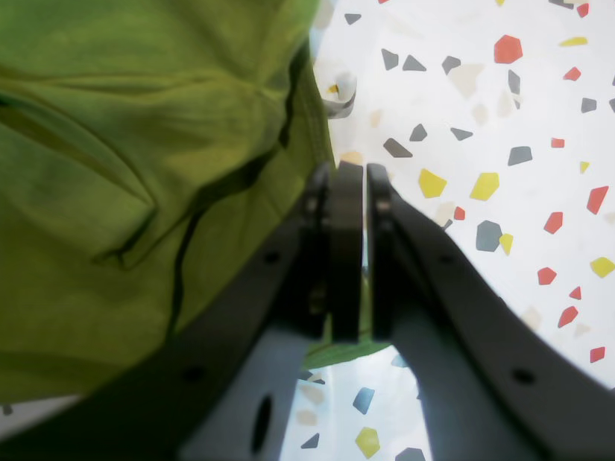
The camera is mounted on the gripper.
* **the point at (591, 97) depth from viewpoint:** 173 millimetres
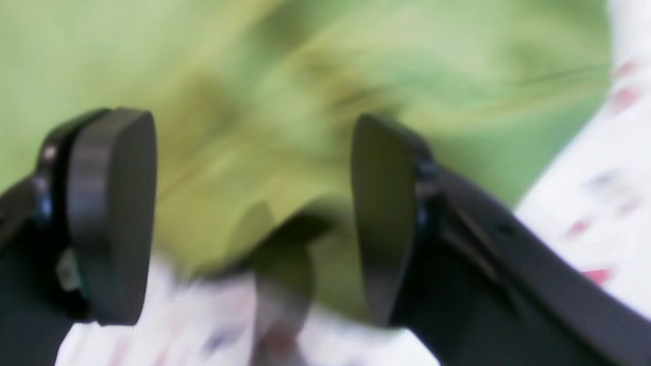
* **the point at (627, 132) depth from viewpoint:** 200 millimetres
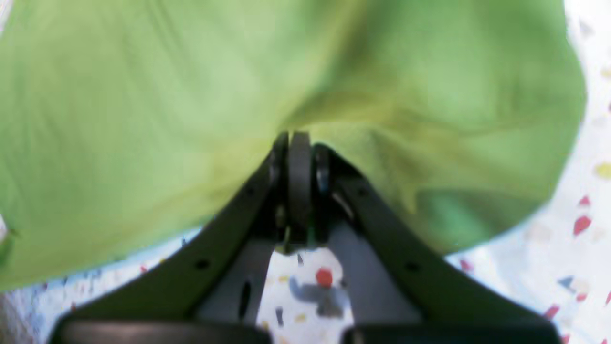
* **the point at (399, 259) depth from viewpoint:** 60 millimetres
